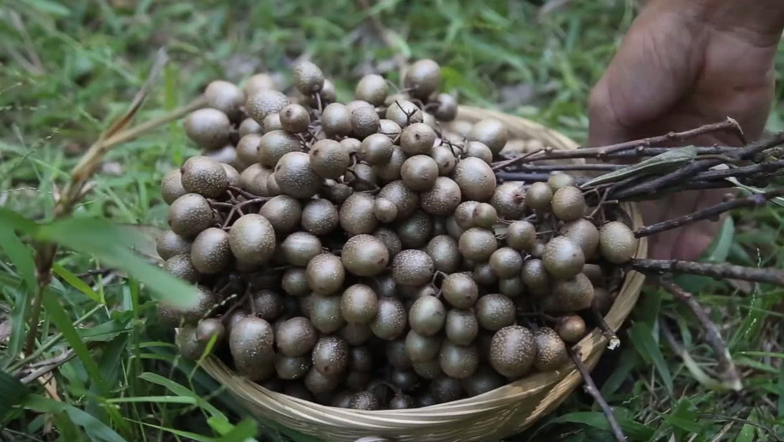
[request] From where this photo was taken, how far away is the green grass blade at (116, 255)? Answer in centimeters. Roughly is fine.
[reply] ~35 centimeters.
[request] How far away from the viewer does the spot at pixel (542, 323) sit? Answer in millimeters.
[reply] ~459 millimeters.
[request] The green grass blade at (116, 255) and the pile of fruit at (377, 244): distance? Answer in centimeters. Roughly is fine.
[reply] ~14 centimeters.
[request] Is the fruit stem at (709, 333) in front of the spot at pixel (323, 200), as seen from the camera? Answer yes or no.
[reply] Yes.
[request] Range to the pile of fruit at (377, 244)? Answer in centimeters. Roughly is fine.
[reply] ~44 centimeters.
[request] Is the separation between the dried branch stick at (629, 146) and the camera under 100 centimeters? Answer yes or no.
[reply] Yes.
